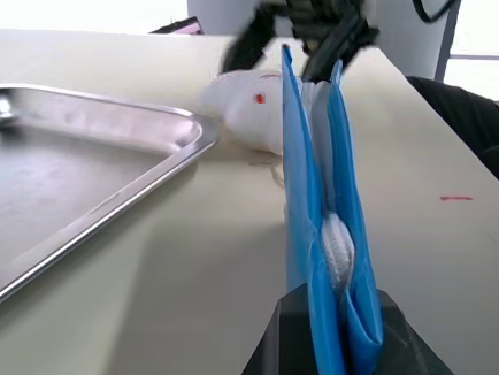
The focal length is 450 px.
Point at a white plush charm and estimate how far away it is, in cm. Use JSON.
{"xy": [244, 98], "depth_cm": 28.4}
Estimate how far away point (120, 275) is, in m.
0.203
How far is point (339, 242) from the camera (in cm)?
8.3
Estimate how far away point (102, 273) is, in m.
0.204
